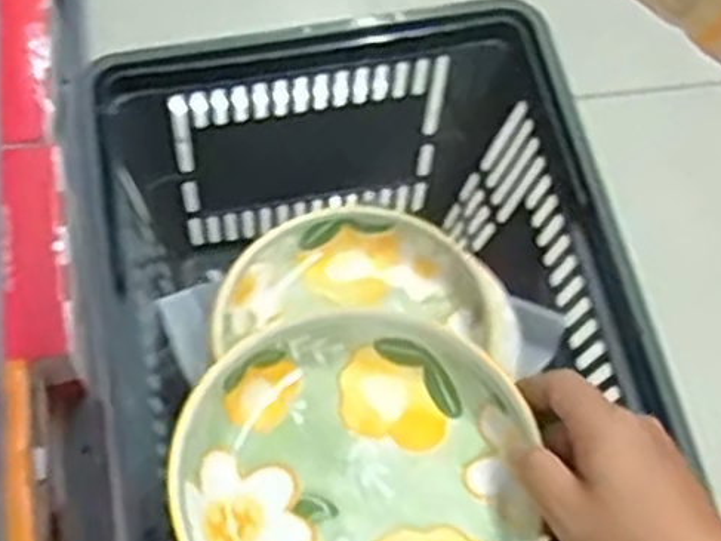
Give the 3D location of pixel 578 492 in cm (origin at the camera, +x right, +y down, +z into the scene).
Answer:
(9.0, 9.2, 46.6)

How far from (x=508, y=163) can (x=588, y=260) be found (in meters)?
0.120

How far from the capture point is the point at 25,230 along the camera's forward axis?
1042 millimetres

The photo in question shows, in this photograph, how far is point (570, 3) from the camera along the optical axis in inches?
64.78

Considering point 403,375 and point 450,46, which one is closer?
point 403,375

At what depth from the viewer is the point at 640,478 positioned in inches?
18.20

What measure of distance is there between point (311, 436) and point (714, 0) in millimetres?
1307

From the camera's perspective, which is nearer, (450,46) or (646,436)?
(646,436)

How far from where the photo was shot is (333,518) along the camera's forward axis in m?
0.521

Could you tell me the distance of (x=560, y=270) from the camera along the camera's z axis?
28.05 inches

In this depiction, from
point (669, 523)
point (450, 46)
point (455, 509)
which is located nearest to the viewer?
point (669, 523)

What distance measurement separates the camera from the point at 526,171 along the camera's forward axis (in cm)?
75.6

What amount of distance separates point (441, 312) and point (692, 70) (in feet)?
3.322

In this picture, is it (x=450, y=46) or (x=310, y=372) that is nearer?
(x=310, y=372)

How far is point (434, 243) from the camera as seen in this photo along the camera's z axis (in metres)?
0.694

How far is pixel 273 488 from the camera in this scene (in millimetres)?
529

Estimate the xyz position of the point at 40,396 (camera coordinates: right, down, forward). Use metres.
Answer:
(-0.306, 0.120, 1.003)

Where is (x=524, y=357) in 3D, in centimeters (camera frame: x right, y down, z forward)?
(10.3, 5.5, 70.2)

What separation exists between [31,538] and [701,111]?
107.2cm

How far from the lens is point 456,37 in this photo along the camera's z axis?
2.383ft

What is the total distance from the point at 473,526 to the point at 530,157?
12.03 inches

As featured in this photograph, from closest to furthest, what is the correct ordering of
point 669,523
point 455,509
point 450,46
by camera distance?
point 669,523, point 455,509, point 450,46

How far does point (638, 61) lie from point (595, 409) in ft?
4.029
